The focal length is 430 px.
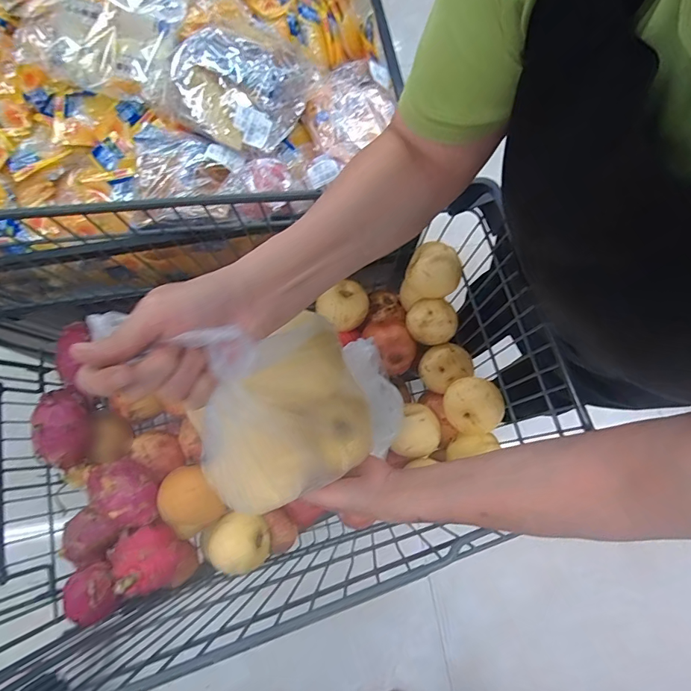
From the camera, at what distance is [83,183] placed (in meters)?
0.613

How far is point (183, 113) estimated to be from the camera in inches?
23.47

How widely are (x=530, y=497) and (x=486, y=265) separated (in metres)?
0.673

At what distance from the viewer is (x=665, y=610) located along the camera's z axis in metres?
1.181

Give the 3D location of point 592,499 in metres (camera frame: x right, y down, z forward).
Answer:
(0.189, 0.118, 0.329)

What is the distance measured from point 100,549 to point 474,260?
877 mm

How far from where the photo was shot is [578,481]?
33.9cm

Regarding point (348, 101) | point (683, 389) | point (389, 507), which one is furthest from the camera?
point (348, 101)

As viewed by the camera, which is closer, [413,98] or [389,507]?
[413,98]

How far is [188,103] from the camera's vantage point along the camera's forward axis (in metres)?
0.586

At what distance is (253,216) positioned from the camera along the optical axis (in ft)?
1.856

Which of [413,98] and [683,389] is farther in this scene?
[413,98]

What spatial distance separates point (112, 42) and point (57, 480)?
0.651 metres

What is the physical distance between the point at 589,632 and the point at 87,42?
1.687 meters

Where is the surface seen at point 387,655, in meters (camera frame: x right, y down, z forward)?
(0.111, 0.817, 1.133)

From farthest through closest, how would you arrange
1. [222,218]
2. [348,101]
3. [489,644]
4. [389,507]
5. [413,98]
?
1. [489,644]
2. [348,101]
3. [222,218]
4. [389,507]
5. [413,98]

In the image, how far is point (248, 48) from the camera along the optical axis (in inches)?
23.06

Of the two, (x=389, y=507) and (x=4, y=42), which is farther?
(x=4, y=42)

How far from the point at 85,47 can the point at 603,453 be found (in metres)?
0.782

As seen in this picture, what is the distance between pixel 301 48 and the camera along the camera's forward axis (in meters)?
0.667

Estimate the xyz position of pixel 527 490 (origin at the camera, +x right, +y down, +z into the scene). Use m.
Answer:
(0.153, 0.122, 0.362)

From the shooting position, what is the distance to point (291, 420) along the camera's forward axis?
1.210ft

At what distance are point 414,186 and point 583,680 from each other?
4.657ft
